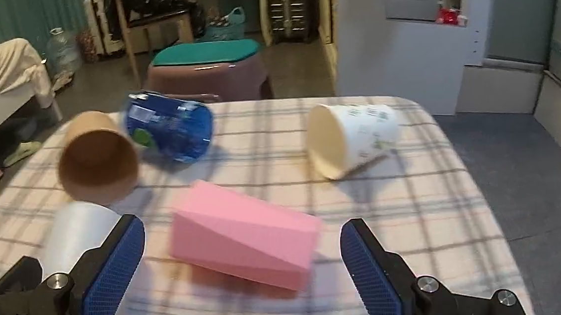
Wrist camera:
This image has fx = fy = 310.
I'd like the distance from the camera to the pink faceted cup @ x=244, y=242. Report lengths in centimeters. ~18.5 cm
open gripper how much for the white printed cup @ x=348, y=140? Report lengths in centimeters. ~6.2 cm
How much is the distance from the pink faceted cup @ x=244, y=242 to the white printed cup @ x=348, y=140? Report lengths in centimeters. ~12.9 cm
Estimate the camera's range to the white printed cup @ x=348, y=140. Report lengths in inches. ~10.0 in
